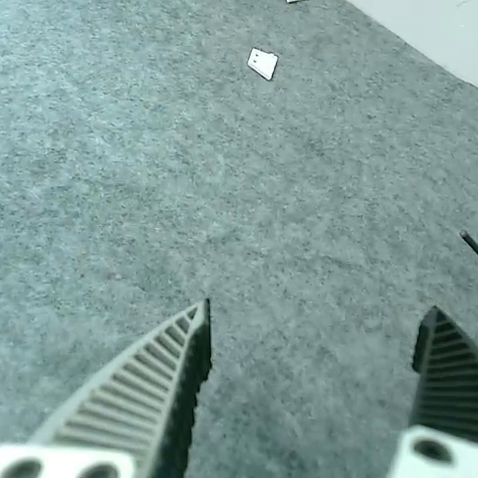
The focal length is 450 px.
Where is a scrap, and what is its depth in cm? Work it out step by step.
Position in the image: (262, 65)
Edges: (248, 58), (275, 68)
Size in pixels = √((275 - 248)² + (68 - 58)²) = 29 px
Real size ≈ 1.7 cm
Distance from the camera = focal length · real size / size in pixels = 450 · 1.7 / 29 = 26.4 cm
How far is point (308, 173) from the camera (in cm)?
24.2
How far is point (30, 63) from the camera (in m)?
0.224
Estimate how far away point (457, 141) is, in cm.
28.5
